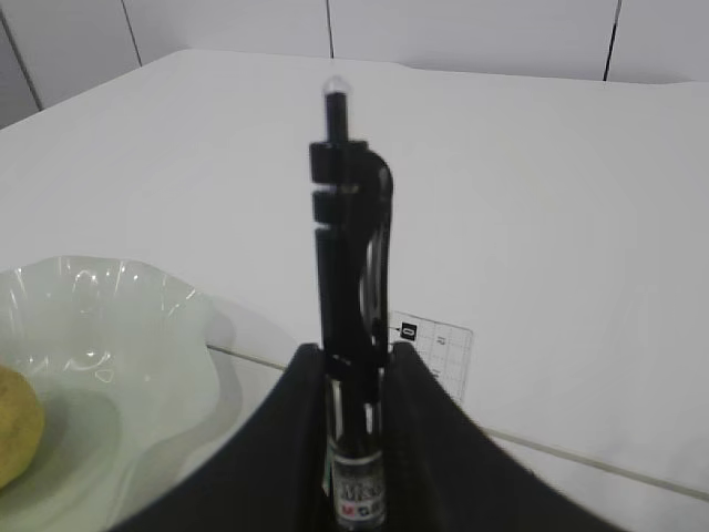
- The spot at (536, 137) nearer to the lens than the spot at (124, 426)?
(a) No
(b) Yes
- a
- Of the two, the spot at (216, 305) and the spot at (670, 61), which one is farther back?
(a) the spot at (670, 61)
(b) the spot at (216, 305)
- a
- What depth does the camera see the spot at (515, 180) at?
(a) 515 mm
(b) 803 mm
- a
- Distance of the spot at (536, 137) relative to the spot at (660, 421)?
(a) 90 mm
(b) 180 mm
(c) 362 mm
- c
- Tell me how far into the scene the spot at (7, 68) sits, measured from the camera.
(a) 757 mm
(b) 486 mm
(c) 1839 mm
(d) 1180 mm
- d
- Along the viewing direction, how far away is the spot at (660, 421)?
(a) 31 mm
(b) 66 mm
(c) 138 mm
(d) 290 mm
- d
- Next, the distance between the spot at (515, 180) and the spot at (7, 68).
(a) 1167 mm
(b) 1824 mm
- a
